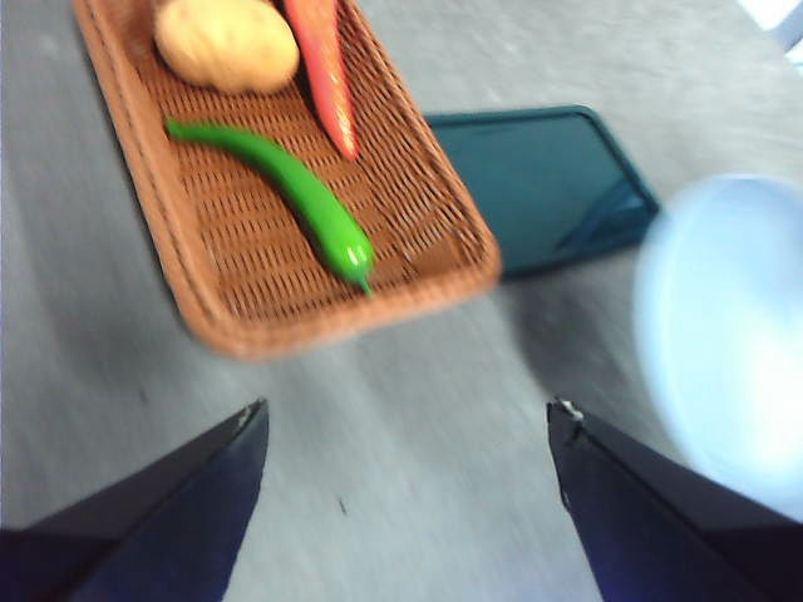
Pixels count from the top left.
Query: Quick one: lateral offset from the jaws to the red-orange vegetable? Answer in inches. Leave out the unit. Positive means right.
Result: -2.4
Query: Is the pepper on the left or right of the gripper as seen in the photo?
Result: left
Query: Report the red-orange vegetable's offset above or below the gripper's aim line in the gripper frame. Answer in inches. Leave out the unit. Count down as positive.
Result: -3.1
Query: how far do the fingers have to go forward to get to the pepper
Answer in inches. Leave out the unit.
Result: 9.6
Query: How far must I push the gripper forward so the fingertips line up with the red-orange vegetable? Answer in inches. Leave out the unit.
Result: 12.5
